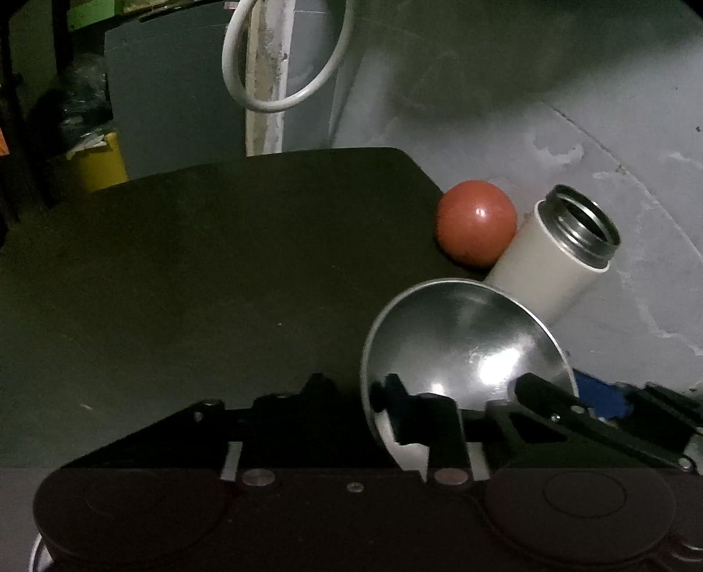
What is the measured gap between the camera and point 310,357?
19.7 centimetres

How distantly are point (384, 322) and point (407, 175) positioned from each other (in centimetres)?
22.9

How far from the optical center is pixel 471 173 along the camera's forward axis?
291 millimetres

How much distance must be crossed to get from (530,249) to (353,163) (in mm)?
218

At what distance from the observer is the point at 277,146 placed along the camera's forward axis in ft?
1.842

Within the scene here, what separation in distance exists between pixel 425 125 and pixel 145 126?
812 mm

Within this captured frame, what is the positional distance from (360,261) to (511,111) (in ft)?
0.605

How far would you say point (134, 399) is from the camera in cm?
15.7

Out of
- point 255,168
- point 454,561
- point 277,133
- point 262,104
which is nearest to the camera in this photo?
point 454,561

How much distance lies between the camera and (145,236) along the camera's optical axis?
227 millimetres

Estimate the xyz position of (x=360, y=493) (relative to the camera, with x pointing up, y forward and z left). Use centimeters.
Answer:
(-3.4, 5.3, -0.1)

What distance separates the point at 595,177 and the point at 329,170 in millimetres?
246

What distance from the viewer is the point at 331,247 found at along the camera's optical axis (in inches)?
9.89

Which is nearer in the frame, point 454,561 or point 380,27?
point 454,561

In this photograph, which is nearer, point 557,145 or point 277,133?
point 557,145

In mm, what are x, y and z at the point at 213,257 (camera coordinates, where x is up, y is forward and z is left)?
(35, 227, 105)

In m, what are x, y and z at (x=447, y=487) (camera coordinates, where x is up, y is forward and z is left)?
(-0.034, 0.054, -0.017)

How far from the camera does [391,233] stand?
27.4cm

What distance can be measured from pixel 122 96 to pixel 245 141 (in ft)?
1.481

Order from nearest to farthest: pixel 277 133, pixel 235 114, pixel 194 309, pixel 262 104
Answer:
pixel 194 309 → pixel 262 104 → pixel 277 133 → pixel 235 114

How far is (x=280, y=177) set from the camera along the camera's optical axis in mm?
295

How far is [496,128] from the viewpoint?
0.798 ft

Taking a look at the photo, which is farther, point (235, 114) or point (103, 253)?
point (235, 114)
